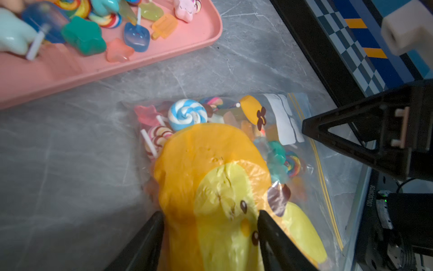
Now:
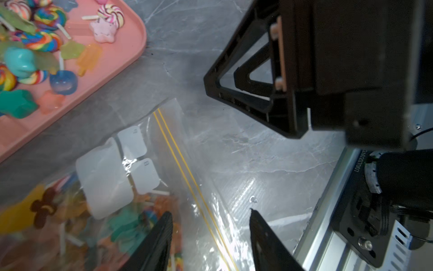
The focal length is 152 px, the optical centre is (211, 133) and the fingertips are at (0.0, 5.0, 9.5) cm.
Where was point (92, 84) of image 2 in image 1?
[164, 51]
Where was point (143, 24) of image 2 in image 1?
[219, 18]
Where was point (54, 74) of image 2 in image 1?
[133, 25]
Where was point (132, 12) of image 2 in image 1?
[211, 3]
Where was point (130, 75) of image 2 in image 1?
[198, 58]
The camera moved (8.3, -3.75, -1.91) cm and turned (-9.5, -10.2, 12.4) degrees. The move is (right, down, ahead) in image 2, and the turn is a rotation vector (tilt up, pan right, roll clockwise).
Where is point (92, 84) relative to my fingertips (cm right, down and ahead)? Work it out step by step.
In image 1: (164, 51)
Lens distortion: small
Without the rotation = (164, 51) rotated by (9.5, 10.2, -12.4) degrees = (169, 31)
Disparity in x = 169 - 92 = 77 px
Pixels from centre = 169 - 211 = -42 px
Depth = (focal length * move right - pixels from centre * move ahead) / disparity = (152 * 8.3 - (-42) * (-1.91)) / 77 = (1261.6 - 80.22) / 77 = 1181.38 / 77 = 15.3 cm
Right of the camera ~ -12.0 cm
Down from the camera ~ -4.6 cm
Offset = (right, down, depth) - fingertips = (-12.0, -4.6, 15.3) - (0.0, 5.0, 9.5) = (-12.0, -9.6, 5.8) cm
Between the fingers? no
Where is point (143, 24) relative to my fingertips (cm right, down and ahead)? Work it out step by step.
In image 1: (219, 18)
Lens distortion: small
Without the rotation = (219, 18) rotated by (9.5, 10.2, -12.4) degrees = (217, -31)
Disparity in x = 217 - 143 = 74 px
Pixels from centre = 217 - 211 = 6 px
Depth = (focal length * move right - pixels from centre * move ahead) / disparity = (152 * 8.3 - 6 * (-1.91)) / 74 = (1261.6 - (-11.46)) / 74 = 1273.06 / 74 = 17.2 cm
Right of the camera ~ -7.8 cm
Down from the camera ~ -11.5 cm
Offset = (right, down, depth) - fingertips = (-7.8, -11.5, 17.2) - (0.0, 5.0, 9.5) = (-7.8, -16.5, 7.7) cm
Between the fingers? no
